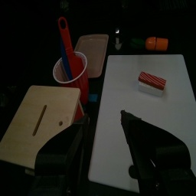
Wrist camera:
| the red utensil @ (65, 37) distance from lens | 29 centimetres |
| measured distance the surface at (40, 158) to the red utensil @ (65, 37) | 27 centimetres |
| the surface at (191, 95) or the surface at (66, 103) in front | the surface at (66, 103) |
| distance from camera to the surface at (33, 98) | 27 centimetres |
| the surface at (40, 158) distance to camera | 7 centimetres |
| deeper of the surface at (28, 123) and the surface at (110, 53) | the surface at (110, 53) |
| straight-line distance the surface at (110, 53) to the surface at (94, 106) | 21 centimetres |
